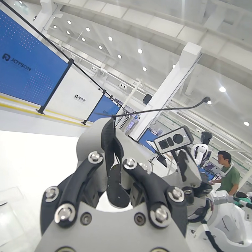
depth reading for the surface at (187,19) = 3.8 meters
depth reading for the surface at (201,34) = 3.8 meters
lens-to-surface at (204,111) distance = 6.0 meters
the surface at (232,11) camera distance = 2.9 meters
